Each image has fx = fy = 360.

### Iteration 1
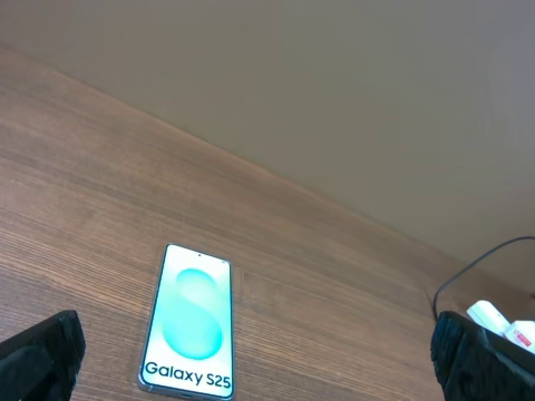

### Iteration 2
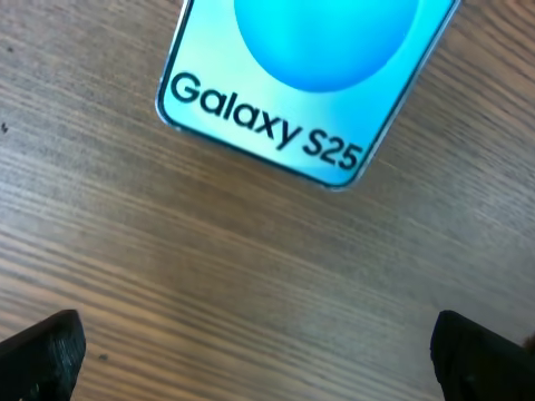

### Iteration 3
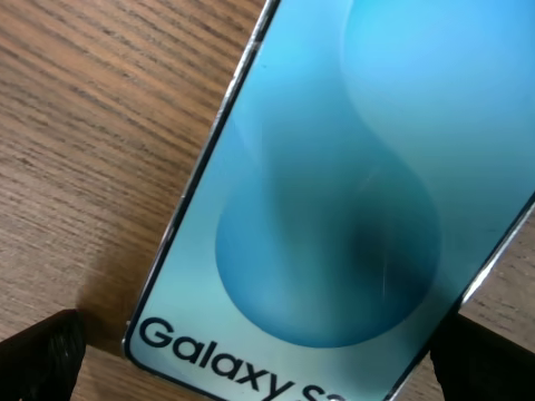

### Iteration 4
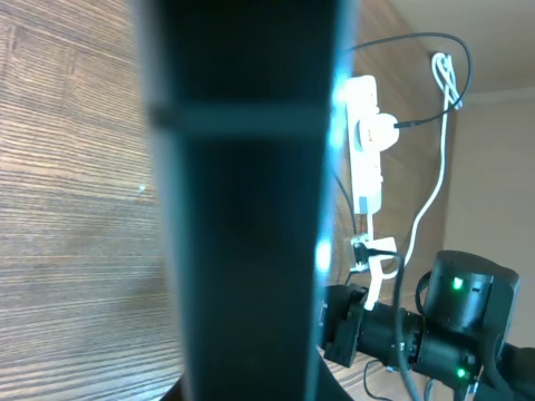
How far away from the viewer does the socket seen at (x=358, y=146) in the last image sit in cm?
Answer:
53.0
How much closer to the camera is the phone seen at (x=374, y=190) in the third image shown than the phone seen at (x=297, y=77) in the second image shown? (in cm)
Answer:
2.5
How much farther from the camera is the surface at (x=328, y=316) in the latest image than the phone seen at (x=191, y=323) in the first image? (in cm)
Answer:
8.3
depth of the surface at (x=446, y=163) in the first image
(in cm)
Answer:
64.1
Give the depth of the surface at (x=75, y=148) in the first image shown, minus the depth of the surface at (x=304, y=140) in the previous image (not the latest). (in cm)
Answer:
33.8
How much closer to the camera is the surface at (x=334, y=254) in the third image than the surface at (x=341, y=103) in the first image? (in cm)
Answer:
49.6
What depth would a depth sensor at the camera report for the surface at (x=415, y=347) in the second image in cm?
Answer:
17.4
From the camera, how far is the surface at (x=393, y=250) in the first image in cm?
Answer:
63.4
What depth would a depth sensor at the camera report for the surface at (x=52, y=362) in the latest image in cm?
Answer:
25.6
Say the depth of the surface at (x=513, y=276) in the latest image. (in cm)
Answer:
31.6
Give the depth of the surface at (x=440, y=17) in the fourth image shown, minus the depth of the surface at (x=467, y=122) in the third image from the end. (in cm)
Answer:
51.2
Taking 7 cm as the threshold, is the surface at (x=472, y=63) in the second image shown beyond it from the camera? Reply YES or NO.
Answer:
YES.
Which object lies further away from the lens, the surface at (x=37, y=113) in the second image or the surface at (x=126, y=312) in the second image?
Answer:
surface at (x=126, y=312) in the second image
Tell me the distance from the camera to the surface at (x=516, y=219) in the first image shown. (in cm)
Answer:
70.5
